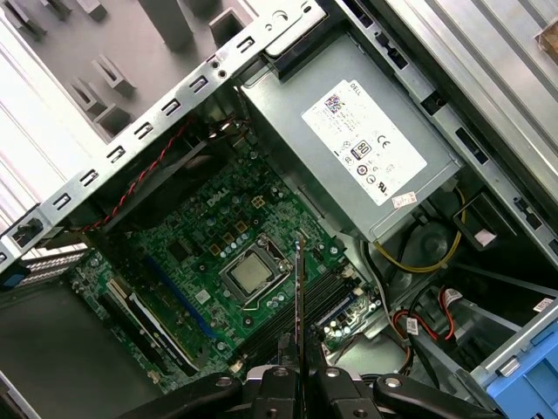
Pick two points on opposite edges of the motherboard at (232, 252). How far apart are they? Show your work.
Actual size: about 24.1 cm
Edge pixels: (125, 344), (297, 198)
Apparent size = sqrt((297 - 125)^2 + (344 - 198)^2) = 226 px
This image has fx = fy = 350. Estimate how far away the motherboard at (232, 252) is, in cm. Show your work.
Distance from the camera = focal length * actual size / apparent size = 350 * 24.1 / 226 = 37.3 cm
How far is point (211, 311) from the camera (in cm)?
36.7
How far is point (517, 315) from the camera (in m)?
0.243
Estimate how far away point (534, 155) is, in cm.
20.5
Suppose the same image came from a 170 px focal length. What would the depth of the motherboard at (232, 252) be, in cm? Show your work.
Distance from the camera = focal length * actual size / apparent size = 170 * 24.1 / 226 = 18.1 cm
